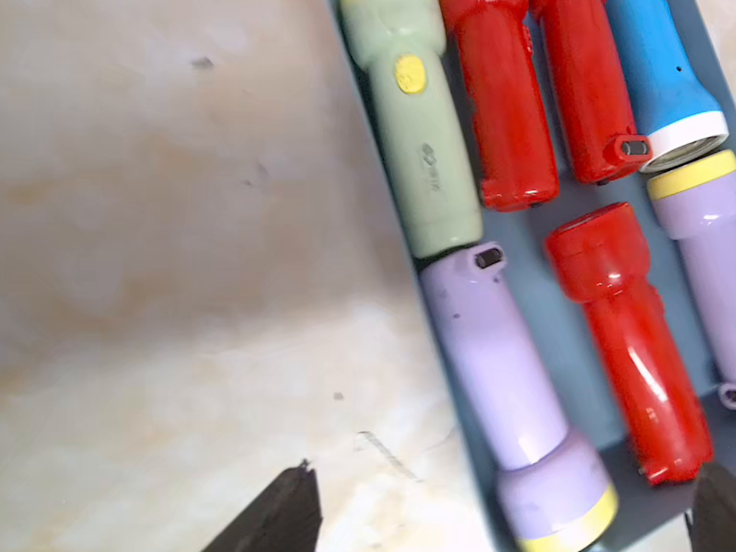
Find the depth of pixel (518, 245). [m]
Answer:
0.23 m
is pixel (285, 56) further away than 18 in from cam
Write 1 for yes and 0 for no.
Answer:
0
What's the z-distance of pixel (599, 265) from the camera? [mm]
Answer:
193 mm
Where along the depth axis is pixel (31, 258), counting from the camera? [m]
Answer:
0.23 m
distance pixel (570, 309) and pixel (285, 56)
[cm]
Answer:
18 cm
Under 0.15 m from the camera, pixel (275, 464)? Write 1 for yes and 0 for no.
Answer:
0
